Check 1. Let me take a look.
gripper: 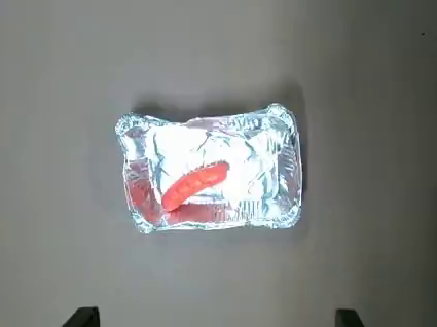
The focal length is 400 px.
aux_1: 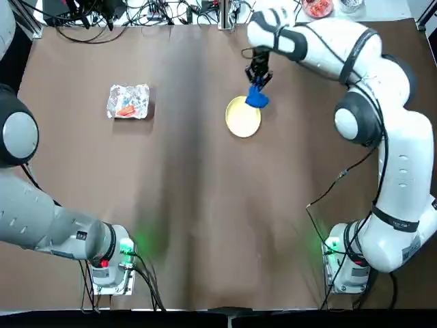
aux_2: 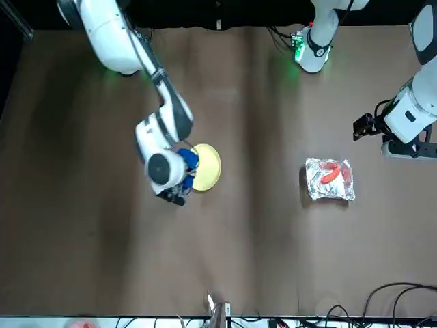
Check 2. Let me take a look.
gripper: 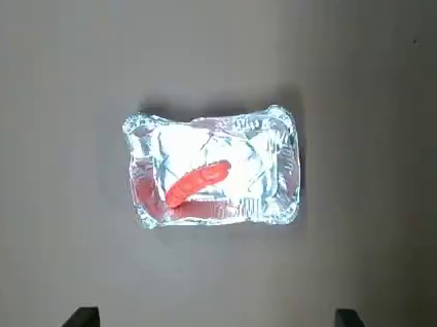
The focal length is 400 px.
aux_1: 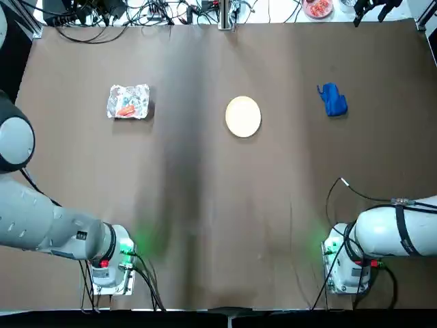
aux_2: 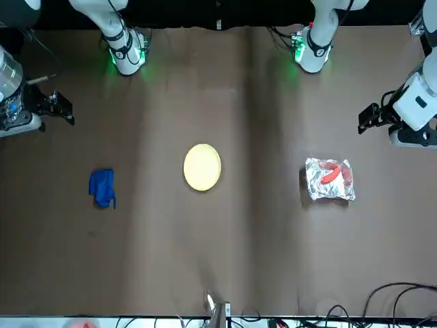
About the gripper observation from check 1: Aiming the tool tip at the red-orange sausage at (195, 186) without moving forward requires 6cm left and 0cm up.
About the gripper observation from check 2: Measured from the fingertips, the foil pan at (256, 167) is 41cm away.
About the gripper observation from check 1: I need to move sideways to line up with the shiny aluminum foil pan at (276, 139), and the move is 5cm right.
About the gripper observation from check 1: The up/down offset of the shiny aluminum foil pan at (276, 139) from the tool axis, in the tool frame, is 6cm up.
